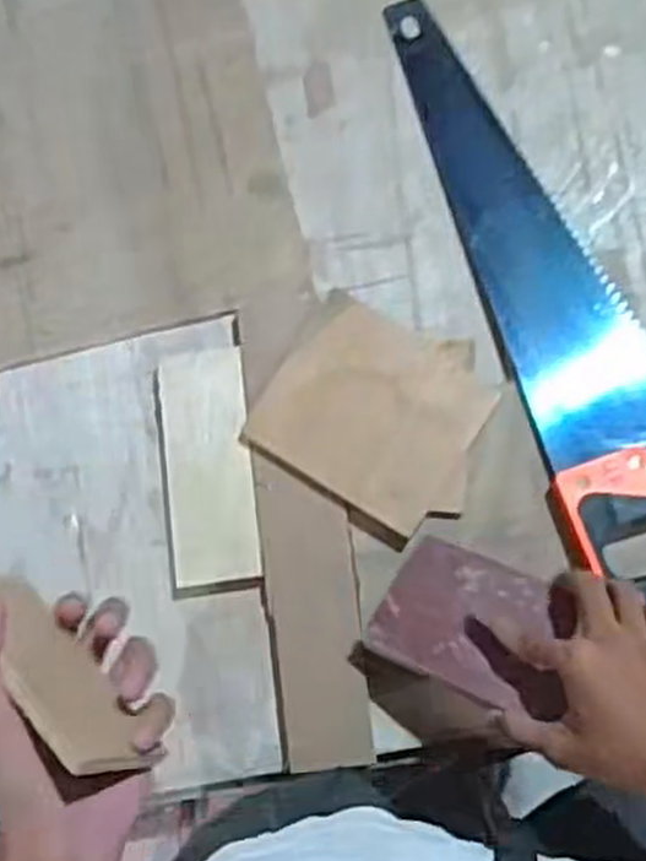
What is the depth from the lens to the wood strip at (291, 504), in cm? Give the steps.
Edge pixels: (284, 287), (327, 767)
Real size across the view ≈ 35.1 cm
Size in pixels = √((327 − 284)² + (767 − 287)²) = 482 px
Focal length ≈ 960 px
Depth = focal length × real size / size in pixels = 960 × 35.1 / 482 = 69.9 cm
